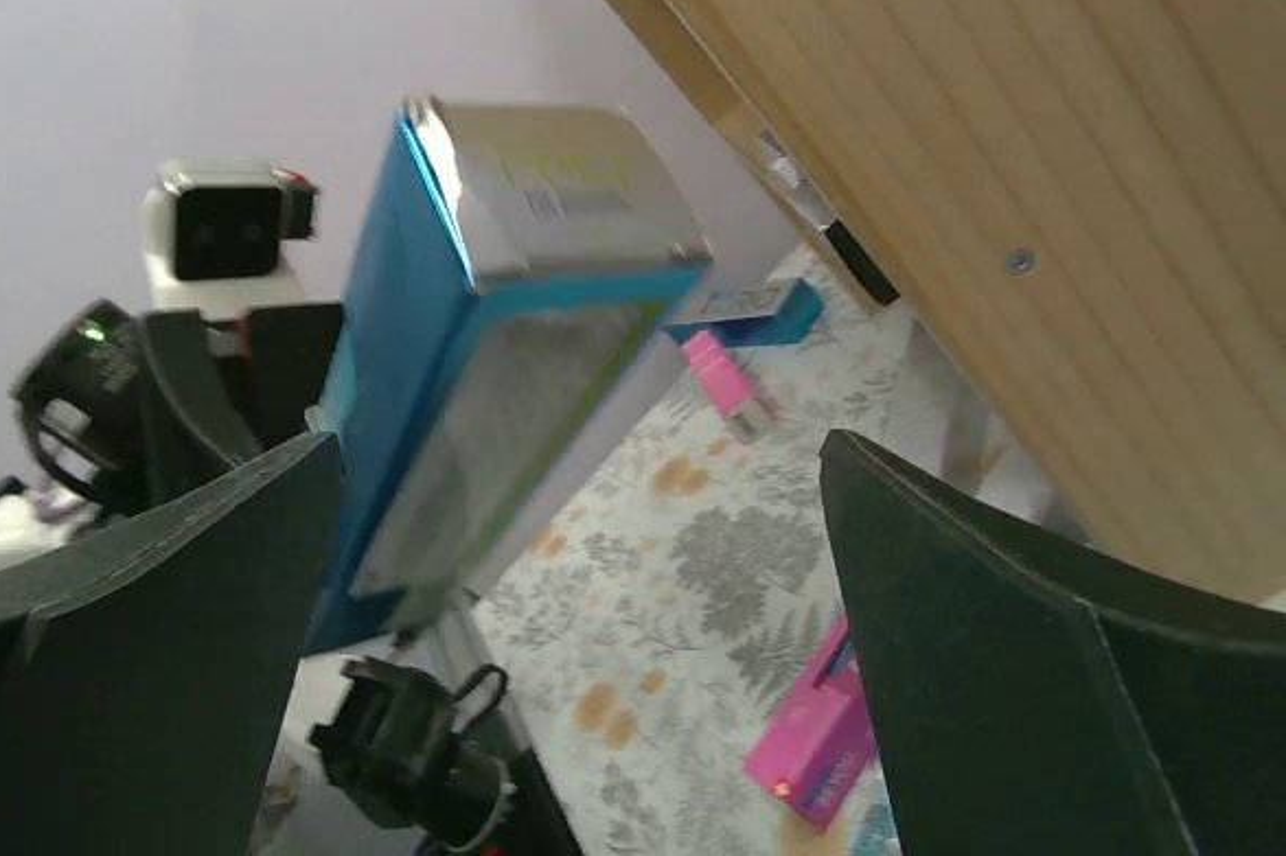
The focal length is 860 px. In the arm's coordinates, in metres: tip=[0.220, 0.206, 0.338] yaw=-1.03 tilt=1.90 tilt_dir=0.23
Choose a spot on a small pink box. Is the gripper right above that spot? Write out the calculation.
Small pink box: pixel (816, 747)
Spot straight below the gripper: (577, 450)
Offset right in the picture ≈ -0.098 m, ignoring height (the point only appears right of the landing spot because of the viewpoint)
Offset up in the picture ≈ 0.178 m, ignoring height (the point only appears below the landing spot because of the viewpoint)
Picture right, in the arm's axes = (cos(yaw), sin(yaw)) = (cos(-1.03), sin(-1.03)) = (0.515, -0.857)
Picture up, in the arm's axes = (-sin(yaw), cos(yaw)) = (0.857, 0.515)
Move = offset right · picture right + offset up · picture up = -0.098 · (0.515, -0.857) + 0.178 · (0.857, 0.515) = (0.102, 0.176) m
Target = tip + move = (0.220, 0.206) + (0.102, 0.176) = (0.322, 0.382) m
Distance to move = √(0.102² + 0.176²) = 0.203 m
Lined up (within 0.02 m)? 0.203 ≥ 0.02, so no
